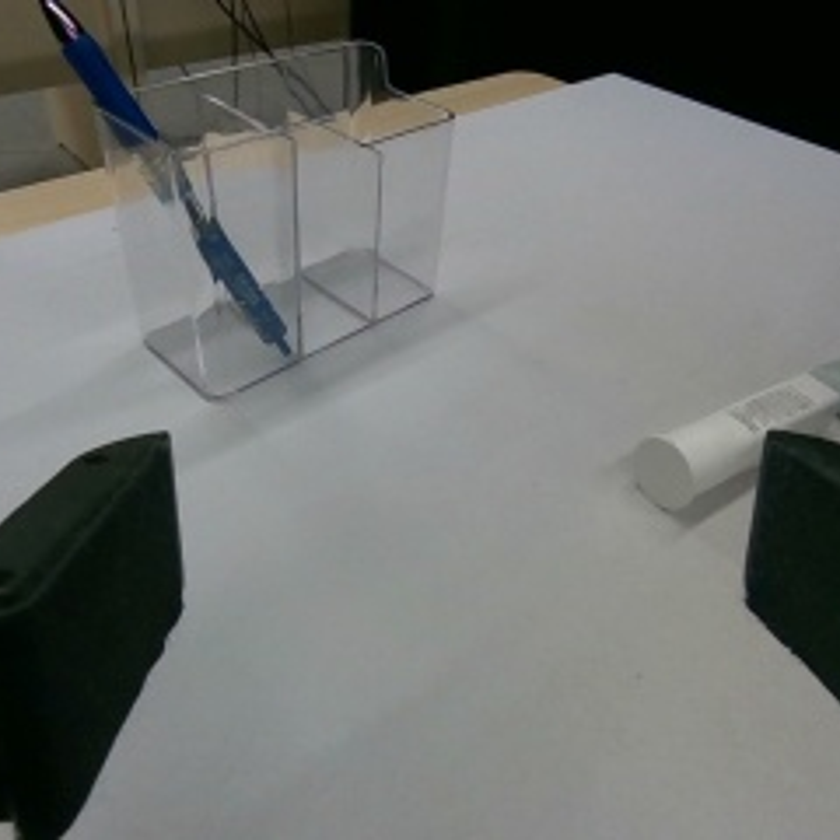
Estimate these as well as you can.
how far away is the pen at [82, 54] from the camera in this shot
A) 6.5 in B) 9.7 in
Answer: B
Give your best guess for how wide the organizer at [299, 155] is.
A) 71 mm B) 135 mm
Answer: B
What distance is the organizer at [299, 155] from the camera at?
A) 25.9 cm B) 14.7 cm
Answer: A
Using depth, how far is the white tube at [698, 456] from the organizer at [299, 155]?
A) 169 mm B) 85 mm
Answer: A
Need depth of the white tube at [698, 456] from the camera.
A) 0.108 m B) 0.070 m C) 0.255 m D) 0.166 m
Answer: C
